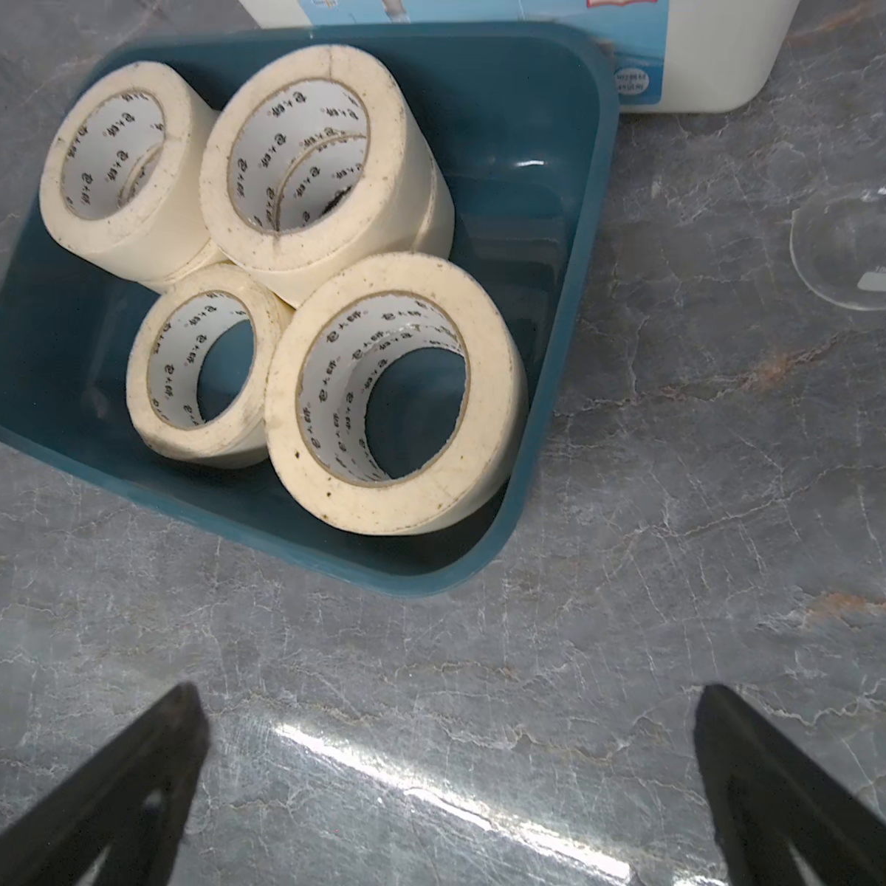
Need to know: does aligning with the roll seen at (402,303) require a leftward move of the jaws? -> yes
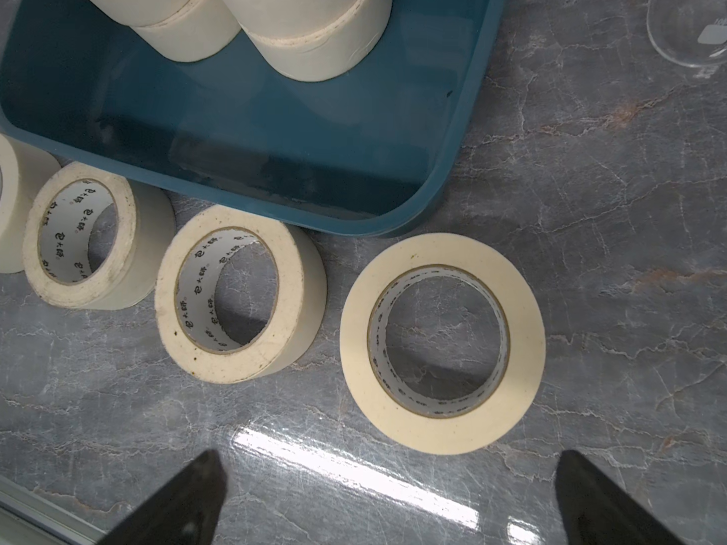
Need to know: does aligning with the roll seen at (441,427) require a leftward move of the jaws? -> no
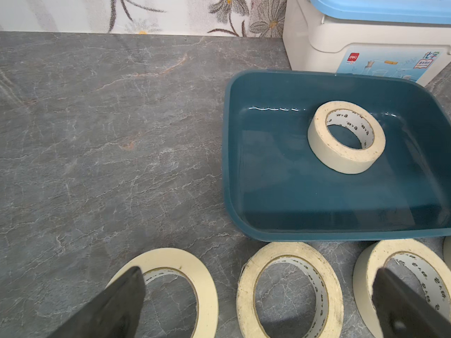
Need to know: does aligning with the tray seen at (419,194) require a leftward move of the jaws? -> no
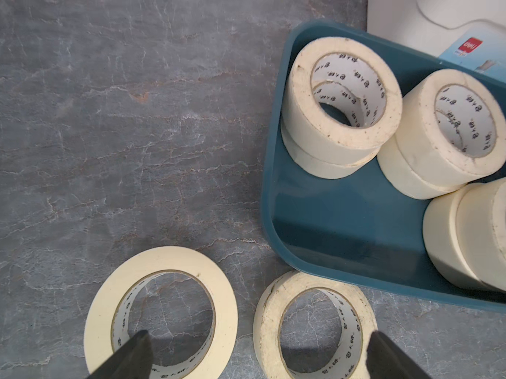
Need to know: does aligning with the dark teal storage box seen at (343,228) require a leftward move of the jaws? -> no
